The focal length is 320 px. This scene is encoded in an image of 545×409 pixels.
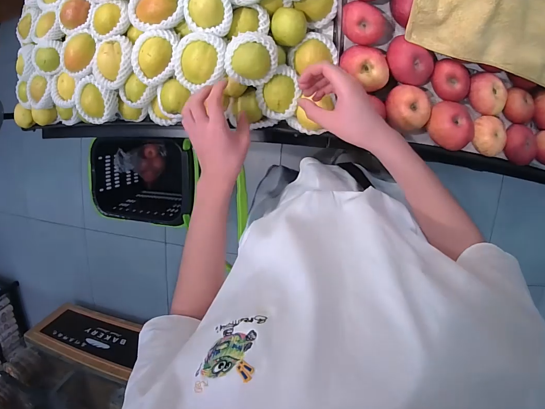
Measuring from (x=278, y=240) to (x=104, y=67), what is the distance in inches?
16.71

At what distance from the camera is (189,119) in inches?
17.13

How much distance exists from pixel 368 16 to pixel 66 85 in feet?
1.864

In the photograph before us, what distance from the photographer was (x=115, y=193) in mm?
1365

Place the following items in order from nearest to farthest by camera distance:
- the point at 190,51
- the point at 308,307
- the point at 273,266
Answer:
the point at 308,307, the point at 273,266, the point at 190,51

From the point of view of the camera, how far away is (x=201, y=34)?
432 mm

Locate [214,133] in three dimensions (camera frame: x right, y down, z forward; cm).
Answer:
(-8.1, -10.1, 44.2)

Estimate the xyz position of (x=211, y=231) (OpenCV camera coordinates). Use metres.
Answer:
(-0.090, 0.039, 0.469)

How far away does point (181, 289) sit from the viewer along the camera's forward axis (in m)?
0.454

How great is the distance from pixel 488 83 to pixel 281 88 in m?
0.384

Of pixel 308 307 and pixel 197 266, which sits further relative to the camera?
pixel 197 266

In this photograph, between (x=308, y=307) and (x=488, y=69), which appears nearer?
(x=308, y=307)

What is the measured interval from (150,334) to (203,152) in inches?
10.56

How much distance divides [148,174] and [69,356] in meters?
1.067

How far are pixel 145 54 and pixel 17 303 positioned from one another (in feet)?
8.551

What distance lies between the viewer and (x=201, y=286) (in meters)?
0.450

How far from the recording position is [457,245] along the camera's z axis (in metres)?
0.401

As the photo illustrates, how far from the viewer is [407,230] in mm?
409

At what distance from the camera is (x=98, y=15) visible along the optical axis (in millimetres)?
434

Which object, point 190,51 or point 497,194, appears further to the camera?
point 497,194

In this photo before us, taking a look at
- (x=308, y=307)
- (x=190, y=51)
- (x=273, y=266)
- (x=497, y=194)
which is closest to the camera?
(x=308, y=307)

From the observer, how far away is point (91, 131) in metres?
0.750

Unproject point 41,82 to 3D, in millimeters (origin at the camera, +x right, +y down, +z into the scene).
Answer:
(-480, -267, 513)
